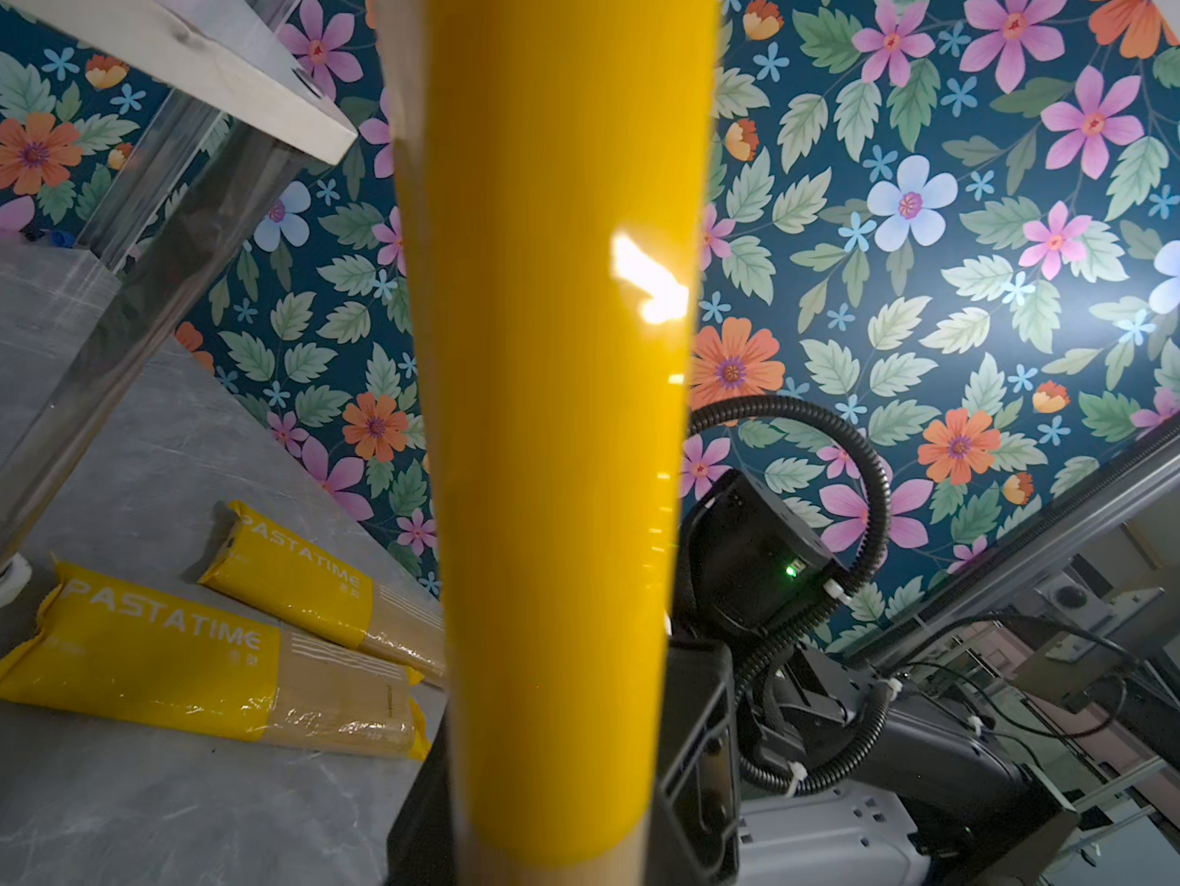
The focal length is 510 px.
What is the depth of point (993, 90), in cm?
51.3
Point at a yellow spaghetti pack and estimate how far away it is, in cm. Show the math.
Position in the image: (130, 653)
Edges: (38, 632), (409, 695)
Size in pixels = sqrt((409 - 38)^2 + (695 - 632)^2) = 376 px
True size ≈ 26.4 cm
Depth = focal length * true size / size in pixels = 510 * 26.4 / 376 = 35.8 cm
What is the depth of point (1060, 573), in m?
0.600
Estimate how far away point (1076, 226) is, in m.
0.534
